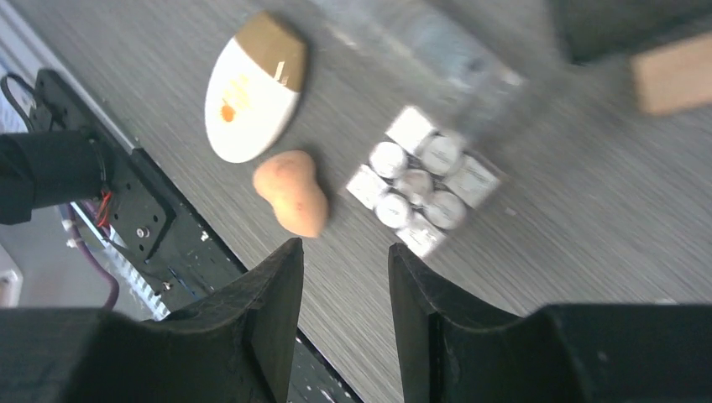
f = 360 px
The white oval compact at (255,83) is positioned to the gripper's left.
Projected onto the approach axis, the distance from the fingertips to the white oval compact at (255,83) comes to 11.2 cm.
